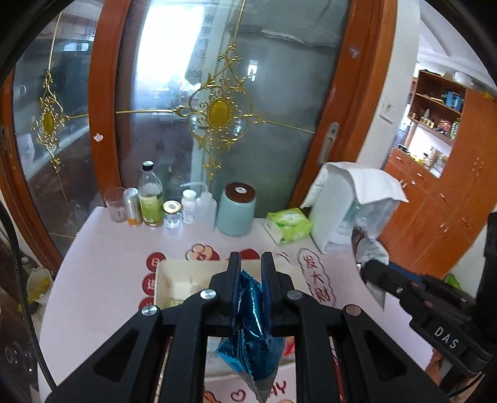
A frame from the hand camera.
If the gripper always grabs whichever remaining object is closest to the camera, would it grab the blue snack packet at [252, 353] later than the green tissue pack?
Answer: no
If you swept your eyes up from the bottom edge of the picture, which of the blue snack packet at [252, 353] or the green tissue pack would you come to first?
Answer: the blue snack packet
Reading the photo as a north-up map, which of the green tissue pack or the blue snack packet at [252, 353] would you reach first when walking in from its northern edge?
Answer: the green tissue pack
